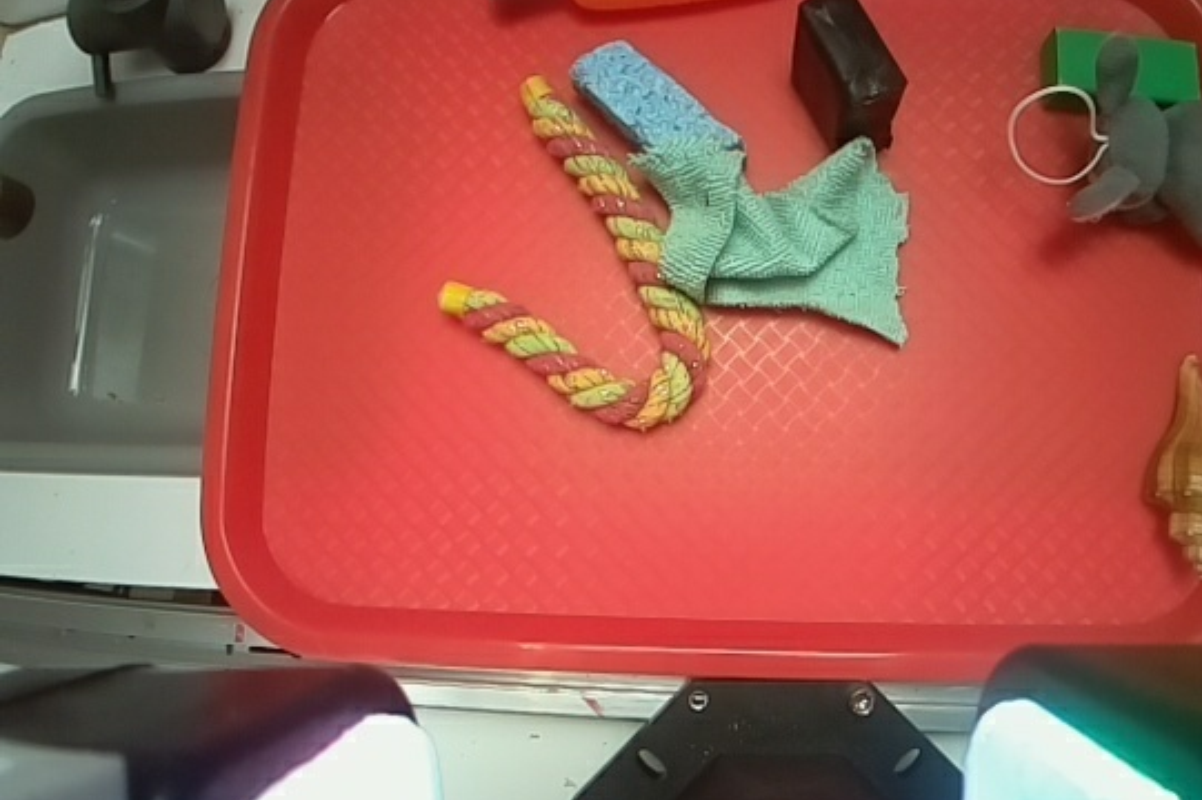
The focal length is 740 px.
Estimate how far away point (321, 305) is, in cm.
31.4
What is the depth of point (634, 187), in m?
0.310
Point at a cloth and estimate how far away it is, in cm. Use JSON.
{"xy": [789, 241], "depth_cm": 29.3}
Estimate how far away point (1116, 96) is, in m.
0.280
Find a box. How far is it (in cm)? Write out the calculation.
Pixel: (847, 63)
Opposite edges: (800, 101), (887, 48)
Size in pixels = sqrt((887 - 800)**2 + (101 - 48)**2) = 102 px
Physical size ~ 4.2 cm
Depth = focal length * physical size / size in pixels = 740 * 4.2 / 102 = 30.5 cm
